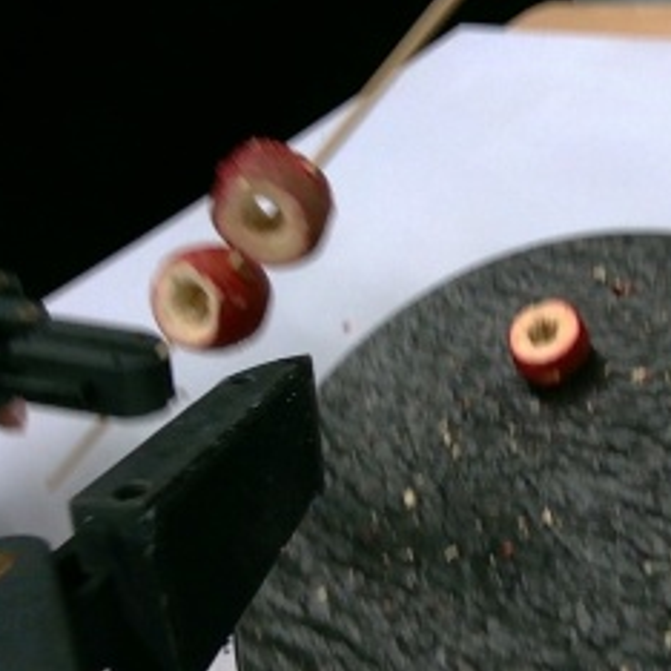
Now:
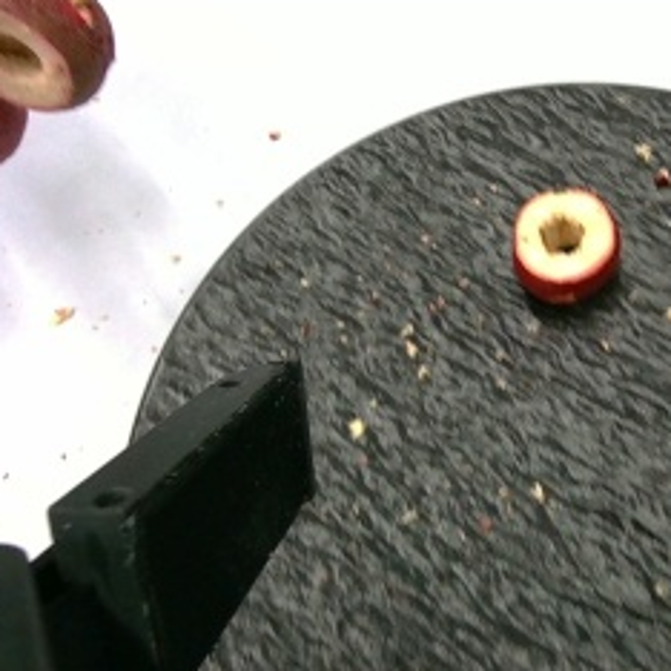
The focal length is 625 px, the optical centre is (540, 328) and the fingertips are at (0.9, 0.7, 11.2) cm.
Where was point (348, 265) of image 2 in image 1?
[398, 388]
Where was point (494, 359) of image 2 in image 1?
[508, 432]
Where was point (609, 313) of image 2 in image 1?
[590, 384]
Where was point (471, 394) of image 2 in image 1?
[493, 459]
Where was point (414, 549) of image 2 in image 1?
[454, 577]
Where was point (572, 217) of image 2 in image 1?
[548, 315]
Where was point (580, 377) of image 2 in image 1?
[572, 431]
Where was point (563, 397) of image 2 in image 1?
[561, 447]
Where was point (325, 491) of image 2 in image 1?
[387, 550]
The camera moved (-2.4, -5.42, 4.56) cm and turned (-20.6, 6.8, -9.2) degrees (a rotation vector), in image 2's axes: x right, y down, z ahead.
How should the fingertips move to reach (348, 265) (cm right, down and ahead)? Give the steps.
Match in image 1: (398, 388)
Lens distortion: small
With the camera's turn undone = (398, 388) rotated by (20.6, -6.8, 9.2) degrees = (320, 126)
Shift in y = 126 - 265 = -139 px
Pixels from centre = 126 - 328 = -202 px
Depth = (focal length * move down - pixels from centre * move ahead) / shift = (625 * (-5.42) - (-202) * 4.56) / (-139) = (-3387.5 - (-921.12)) / (-139) = -2466.38 / (-139) = 17.7 cm
Right of the camera = (x - centre x) * depth / focal length = (348 - 540) * 17.7 / 625 = -5.4 cm
Down from the camera = (y - centre y) * depth / focal length = (265 - 328) * 17.7 / 625 = -1.8 cm
Offset = (right, down, depth) - fingertips = (-5.4, -1.8, 17.7) - (0.9, 0.7, 11.2) = (-6.3, -2.5, 6.5) cm
Is that point where the fingertips would close? no
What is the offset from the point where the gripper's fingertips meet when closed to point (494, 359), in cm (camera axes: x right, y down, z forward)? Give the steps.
Match in image 1: (508, 432)
Lens distortion: small
With the camera's turn undone = (508, 432) rotated by (20.6, -6.8, 9.2) degrees = (434, 193)
Shift in y = 193 - 359 = -166 px
Pixels from centre = 193 - 328 = -135 px
Depth = (focal length * move down - pixels from centre * move ahead) / shift = (625 * (-5.42) - (-135) * 4.56) / (-166) = (-3387.5 - (-615.6)) / (-166) = -2771.9 / (-166) = 16.7 cm
Right of the camera = (x - centre x) * depth / focal length = (494 - 540) * 16.7 / 625 = -1.2 cm
Down from the camera = (y - centre y) * depth / focal length = (359 - 328) * 16.7 / 625 = 0.8 cm
Offset = (right, down, depth) - fingertips = (-1.2, 0.8, 16.7) - (0.9, 0.7, 11.2) = (-2.1, 0.1, 5.5) cm
Is that point where the fingertips would close? no
